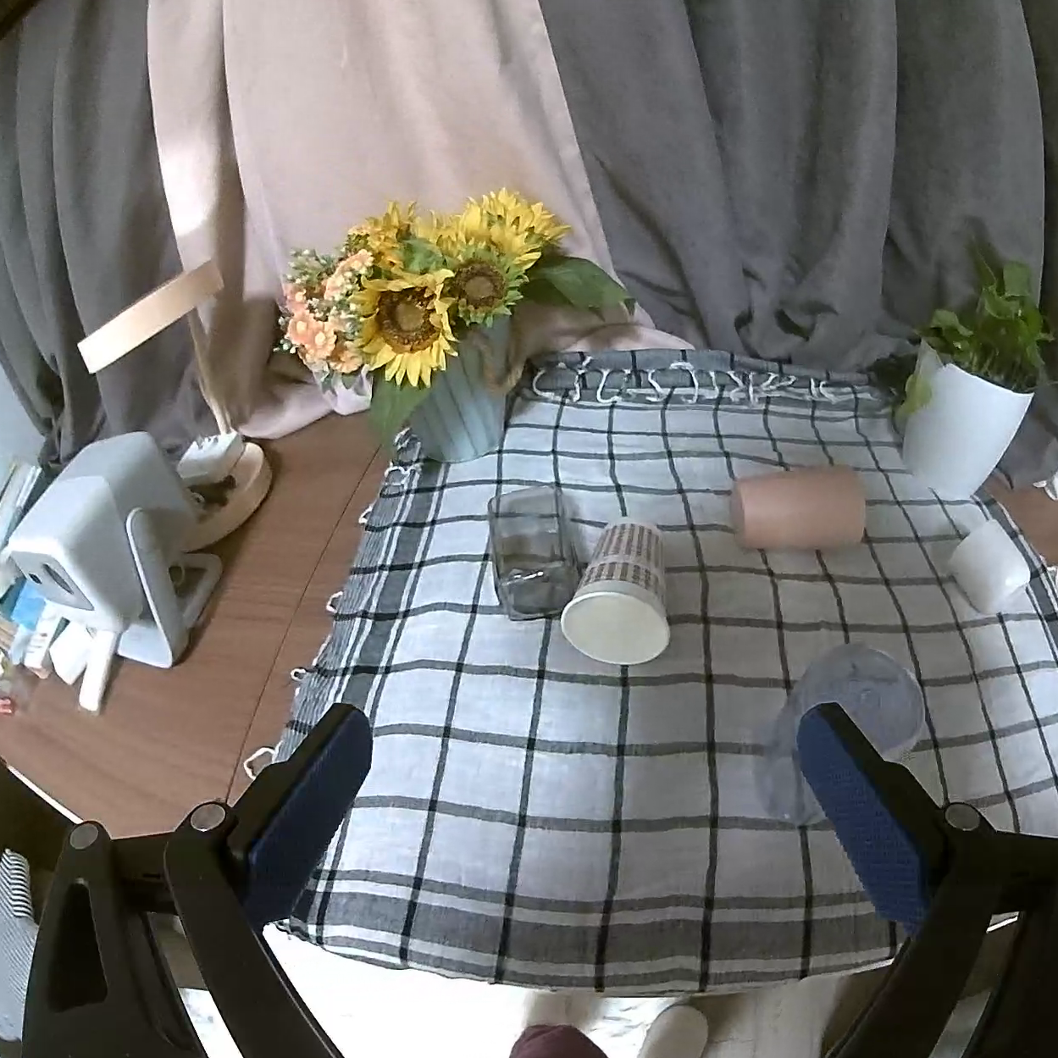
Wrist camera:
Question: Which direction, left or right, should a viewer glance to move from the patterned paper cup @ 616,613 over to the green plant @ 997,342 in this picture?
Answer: right

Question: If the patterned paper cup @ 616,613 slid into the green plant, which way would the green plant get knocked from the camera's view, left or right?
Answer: right

